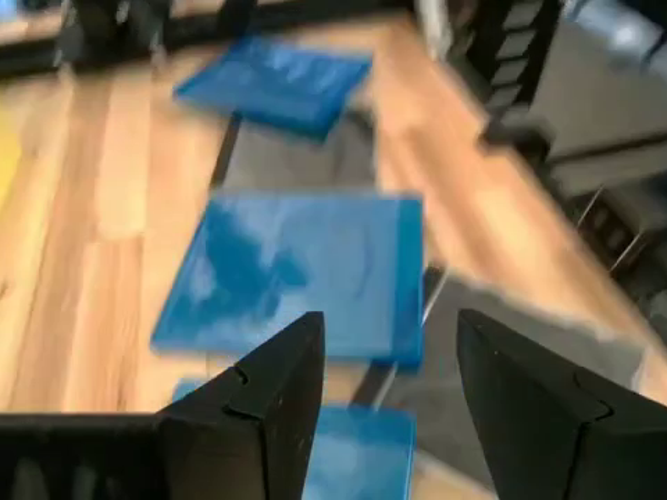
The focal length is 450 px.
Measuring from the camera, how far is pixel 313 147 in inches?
16.37

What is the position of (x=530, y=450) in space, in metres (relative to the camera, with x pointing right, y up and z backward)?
(0.031, -0.032, -0.070)

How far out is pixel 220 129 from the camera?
45.1 centimetres

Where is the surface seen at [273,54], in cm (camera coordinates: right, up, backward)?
(-6.8, 22.2, -51.5)

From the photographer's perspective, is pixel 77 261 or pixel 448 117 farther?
pixel 448 117

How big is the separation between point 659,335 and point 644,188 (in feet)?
0.316

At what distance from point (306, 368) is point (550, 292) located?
269 millimetres

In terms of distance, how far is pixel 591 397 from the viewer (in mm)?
62

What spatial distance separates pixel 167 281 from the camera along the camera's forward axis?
33.6 cm

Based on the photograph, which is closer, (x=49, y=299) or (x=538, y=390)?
(x=538, y=390)

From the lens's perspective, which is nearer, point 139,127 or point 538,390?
point 538,390

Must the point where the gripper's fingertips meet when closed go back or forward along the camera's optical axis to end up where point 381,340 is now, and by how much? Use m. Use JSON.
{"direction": "forward", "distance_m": 0.159}

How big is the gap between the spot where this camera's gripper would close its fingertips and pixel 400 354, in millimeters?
160

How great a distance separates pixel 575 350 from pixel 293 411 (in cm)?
25.5

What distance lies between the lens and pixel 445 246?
334 millimetres

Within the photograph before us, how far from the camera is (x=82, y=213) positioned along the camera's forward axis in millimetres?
389

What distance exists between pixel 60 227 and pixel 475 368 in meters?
0.389

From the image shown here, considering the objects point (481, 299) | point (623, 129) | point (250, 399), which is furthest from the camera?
point (623, 129)

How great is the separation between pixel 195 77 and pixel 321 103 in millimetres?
150

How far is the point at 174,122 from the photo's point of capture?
46.4 centimetres

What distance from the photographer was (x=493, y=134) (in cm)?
40.8

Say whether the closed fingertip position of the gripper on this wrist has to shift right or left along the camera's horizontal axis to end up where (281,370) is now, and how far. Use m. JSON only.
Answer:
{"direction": "left", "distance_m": 0.024}

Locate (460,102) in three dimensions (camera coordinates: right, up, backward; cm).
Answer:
(12.9, 15.0, -45.1)

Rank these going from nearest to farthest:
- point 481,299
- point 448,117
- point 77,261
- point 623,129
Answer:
point 481,299
point 77,261
point 448,117
point 623,129

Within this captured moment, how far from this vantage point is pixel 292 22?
0.562 metres

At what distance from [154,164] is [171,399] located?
0.768 ft

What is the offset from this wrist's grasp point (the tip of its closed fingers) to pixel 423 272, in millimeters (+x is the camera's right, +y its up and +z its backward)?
(45, 5, -188)
